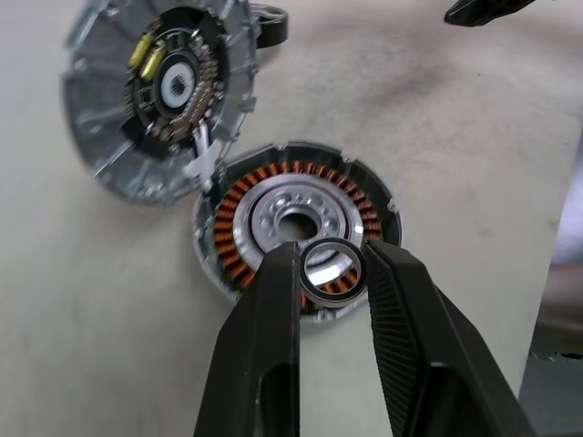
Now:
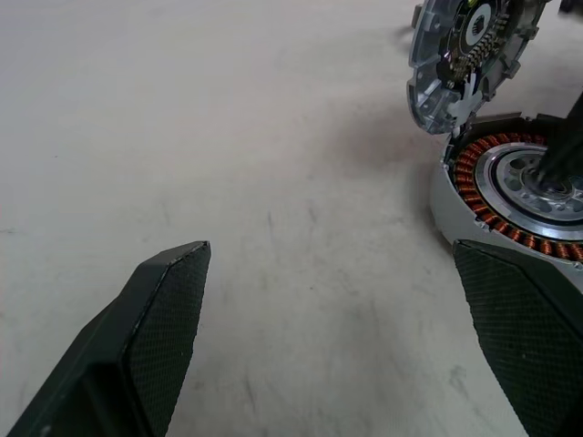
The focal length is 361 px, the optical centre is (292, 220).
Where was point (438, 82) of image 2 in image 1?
[151, 159]
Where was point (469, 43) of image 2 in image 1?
[175, 105]
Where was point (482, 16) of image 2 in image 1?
[178, 76]
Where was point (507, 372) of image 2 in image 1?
on the gripper
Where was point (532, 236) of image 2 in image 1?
hidden
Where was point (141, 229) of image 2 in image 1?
out of view
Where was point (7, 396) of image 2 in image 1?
out of view
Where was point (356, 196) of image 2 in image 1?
[128, 269]
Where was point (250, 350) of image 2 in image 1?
out of view
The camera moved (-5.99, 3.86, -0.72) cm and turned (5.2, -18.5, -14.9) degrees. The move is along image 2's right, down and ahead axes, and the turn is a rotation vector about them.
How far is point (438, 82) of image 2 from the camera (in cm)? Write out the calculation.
In image 1: (151, 159)
Lens distortion: small
Corrected for the turn = (151, 159) rotated by (-5.2, 18.5, 14.9) degrees = (288, 178)
Disparity in x = 288 - 438 = -150 px
Pixels from centre = 288 - 292 = -4 px
Depth = (focal length * move right - pixels from centre * move ahead) / disparity = (361 * (-5.99) - (-4) * (-0.72)) / (-150) = (-2162.39 - 2.88) / (-150) = -2165.27 / (-150) = 14.4 cm
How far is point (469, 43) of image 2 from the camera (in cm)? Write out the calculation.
In image 1: (175, 105)
Lens distortion: small
Corrected for the turn = (175, 105) rotated by (-5.2, 18.5, 14.9) degrees = (323, 134)
Disparity in x = 323 - 469 = -146 px
Pixels from centre = 323 - 292 = 31 px
Depth = (focal length * move right - pixels from centre * move ahead) / disparity = (361 * (-5.99) - 31 * (-0.72)) / (-146) = (-2162.39 - (-22.32)) / (-146) = -2140.07 / (-146) = 14.7 cm
